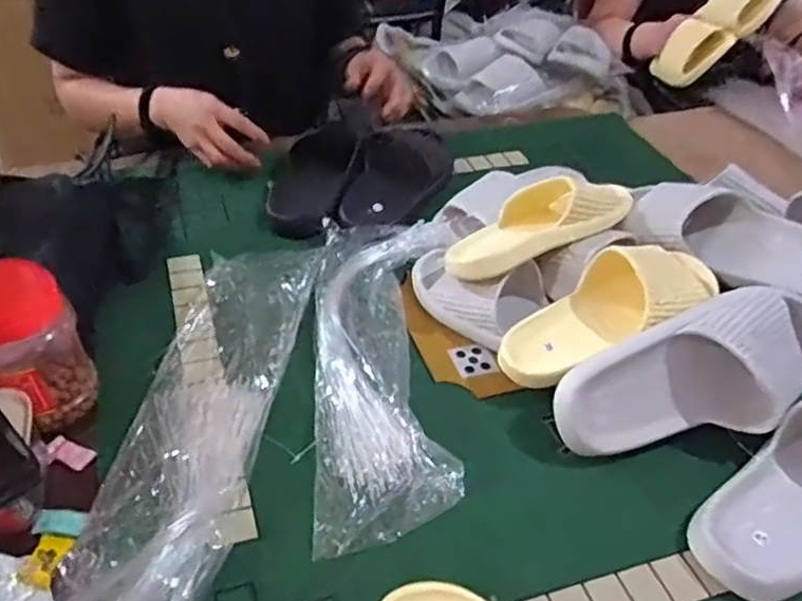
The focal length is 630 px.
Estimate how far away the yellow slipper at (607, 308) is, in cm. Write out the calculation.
Edges: (500, 370), (698, 259)
Real span across the view ≈ 22.7 cm
Span in pixels = √((698 − 500)² + (370 − 259)²) = 227 px
Distance = focal length × real span / span in pixels = 630 × 22.7 / 227 = 63.0 cm
